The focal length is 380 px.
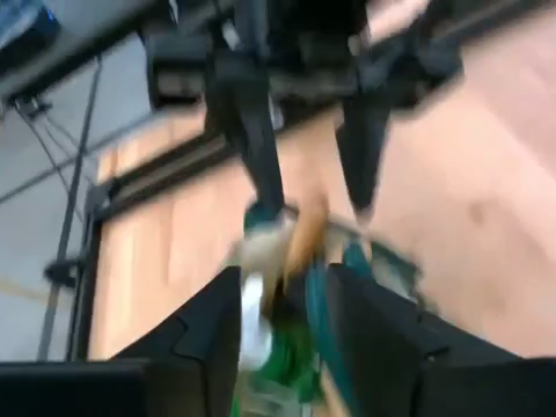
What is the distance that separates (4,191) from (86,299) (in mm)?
2783

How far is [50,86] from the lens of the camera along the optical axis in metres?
0.743

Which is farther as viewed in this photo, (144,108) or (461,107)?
(144,108)

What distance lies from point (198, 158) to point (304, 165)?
0.543ft

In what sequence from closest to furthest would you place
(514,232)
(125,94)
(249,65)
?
(249,65)
(514,232)
(125,94)

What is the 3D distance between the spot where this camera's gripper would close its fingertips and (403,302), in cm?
3.8

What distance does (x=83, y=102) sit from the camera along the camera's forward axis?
2876 millimetres

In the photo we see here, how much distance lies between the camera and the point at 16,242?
2166 mm

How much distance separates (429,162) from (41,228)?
236.7 cm

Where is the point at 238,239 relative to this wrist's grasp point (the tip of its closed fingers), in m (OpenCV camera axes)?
(-0.049, 0.017, 0.338)

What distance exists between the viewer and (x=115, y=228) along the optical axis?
1.798 feet

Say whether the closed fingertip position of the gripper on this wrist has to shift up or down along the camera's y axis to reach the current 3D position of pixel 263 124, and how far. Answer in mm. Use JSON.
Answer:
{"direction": "up", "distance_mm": 63}

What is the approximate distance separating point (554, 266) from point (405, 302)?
11.73 inches

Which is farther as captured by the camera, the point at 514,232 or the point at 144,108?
the point at 144,108

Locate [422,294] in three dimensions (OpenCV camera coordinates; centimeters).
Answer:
(12.4, 7.5, 33.6)

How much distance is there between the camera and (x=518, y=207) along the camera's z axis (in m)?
0.348

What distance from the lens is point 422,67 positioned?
216 mm

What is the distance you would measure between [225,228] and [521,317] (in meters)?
0.306

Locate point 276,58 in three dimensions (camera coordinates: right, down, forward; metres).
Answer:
(-0.001, -0.082, 0.206)

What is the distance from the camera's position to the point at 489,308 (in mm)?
311

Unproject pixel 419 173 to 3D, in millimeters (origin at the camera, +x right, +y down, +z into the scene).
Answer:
(147, -37, 406)

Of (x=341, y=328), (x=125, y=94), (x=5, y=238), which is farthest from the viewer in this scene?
(x=125, y=94)

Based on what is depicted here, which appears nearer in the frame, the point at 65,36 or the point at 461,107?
the point at 461,107

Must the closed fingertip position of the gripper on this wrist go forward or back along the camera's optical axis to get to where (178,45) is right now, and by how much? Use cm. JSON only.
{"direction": "forward", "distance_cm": 7.4}

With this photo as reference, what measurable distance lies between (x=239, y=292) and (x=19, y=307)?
88.81 inches

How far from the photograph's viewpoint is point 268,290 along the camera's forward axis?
0.756ft

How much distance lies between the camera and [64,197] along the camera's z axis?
2238 mm
